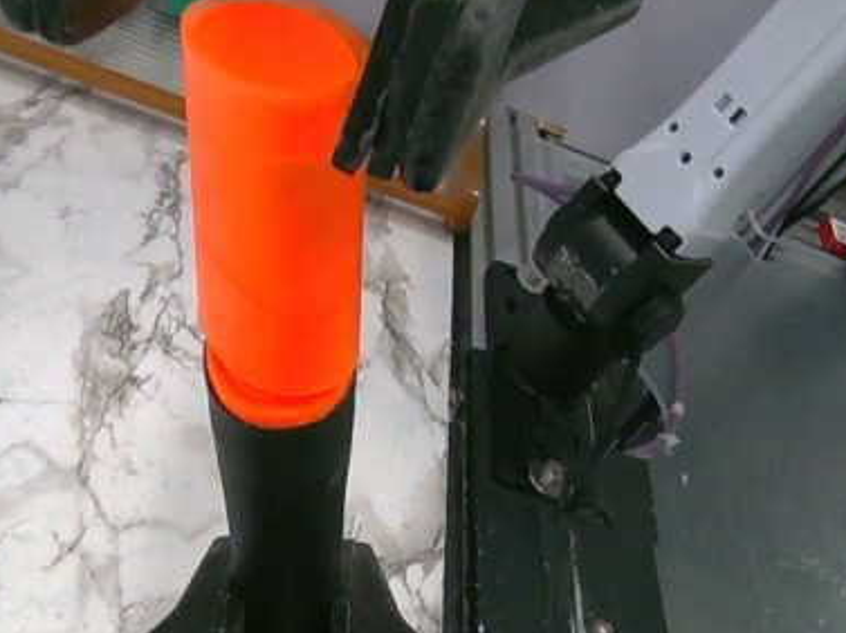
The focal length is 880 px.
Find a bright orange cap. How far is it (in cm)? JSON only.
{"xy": [272, 59], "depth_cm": 7.0}
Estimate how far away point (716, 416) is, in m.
0.645
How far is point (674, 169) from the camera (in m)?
0.450
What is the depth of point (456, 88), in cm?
5.8
